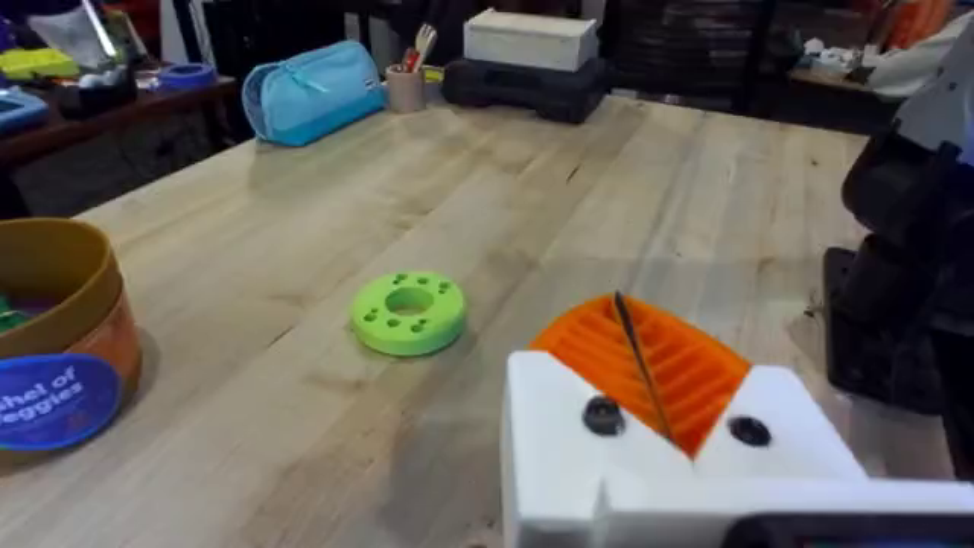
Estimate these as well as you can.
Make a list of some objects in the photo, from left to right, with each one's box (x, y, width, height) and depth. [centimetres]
brown bucket: [0, 218, 142, 190], 37.4 cm
yellow green container: [0, 49, 79, 32], 129.4 cm
blue tape roll: [158, 64, 58, 26], 127.8 cm
light blue pouch: [242, 41, 143, 105], 71.0 cm
green round disc: [352, 271, 114, 85], 44.3 cm
black plastic case: [443, 58, 163, 65], 81.3 cm
white box: [464, 9, 134, 63], 83.3 cm

